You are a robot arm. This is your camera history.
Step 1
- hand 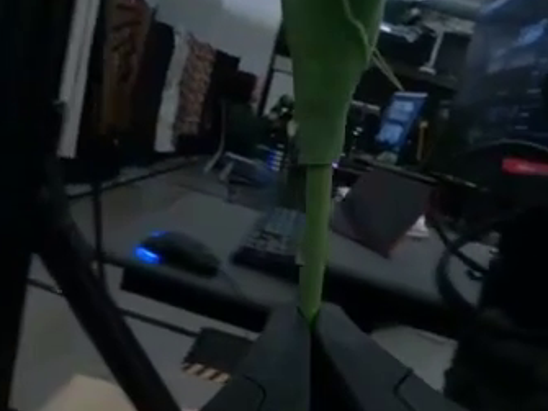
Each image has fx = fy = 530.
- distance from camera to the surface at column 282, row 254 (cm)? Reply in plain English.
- From the viewpoint of this photo, the surface at column 282, row 254 is 83.3 centimetres away.
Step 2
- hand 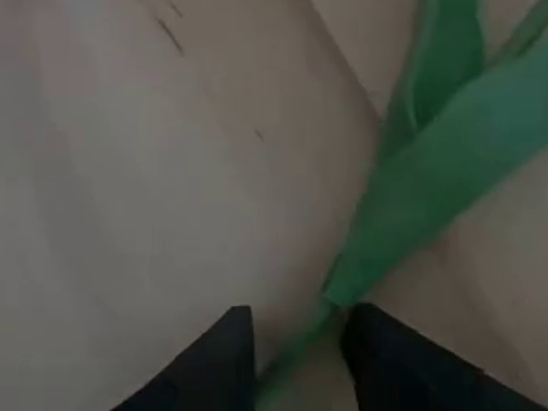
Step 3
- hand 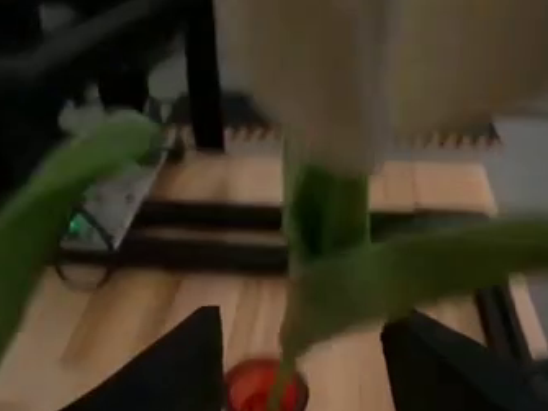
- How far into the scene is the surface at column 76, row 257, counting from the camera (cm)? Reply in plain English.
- The distance from the camera to the surface at column 76, row 257 comes out to 43.4 centimetres.
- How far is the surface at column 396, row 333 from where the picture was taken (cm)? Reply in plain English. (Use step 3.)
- Relative to the camera, the surface at column 396, row 333 sits at a depth of 9.8 centimetres.
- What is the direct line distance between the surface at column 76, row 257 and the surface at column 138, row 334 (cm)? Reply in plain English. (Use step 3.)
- Between the surface at column 76, row 257 and the surface at column 138, row 334, the distance is 10.3 centimetres.
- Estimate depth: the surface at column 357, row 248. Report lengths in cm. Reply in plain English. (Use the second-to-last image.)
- The distance between the lens and the surface at column 357, row 248 is 10.3 centimetres.
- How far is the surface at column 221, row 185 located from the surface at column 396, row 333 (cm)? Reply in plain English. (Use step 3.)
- A straight line from the surface at column 221, row 185 to the surface at column 396, row 333 would be 42.7 centimetres long.
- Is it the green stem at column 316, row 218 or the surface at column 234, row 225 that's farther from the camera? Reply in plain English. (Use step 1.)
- Measured from the camera, the farther of the green stem at column 316, row 218 and the surface at column 234, row 225 is the surface at column 234, row 225.
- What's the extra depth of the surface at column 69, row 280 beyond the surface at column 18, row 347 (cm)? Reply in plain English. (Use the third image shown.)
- How much farther the surface at column 69, row 280 is than the surface at column 18, row 347 from the camera: 5.5 centimetres.
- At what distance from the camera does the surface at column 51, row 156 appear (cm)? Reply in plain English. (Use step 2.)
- From where the picture was taken, the surface at column 51, row 156 is about 11.3 centimetres away.
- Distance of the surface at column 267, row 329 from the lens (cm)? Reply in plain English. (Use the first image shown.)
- The surface at column 267, row 329 has a depth from the camera of 9.1 centimetres.
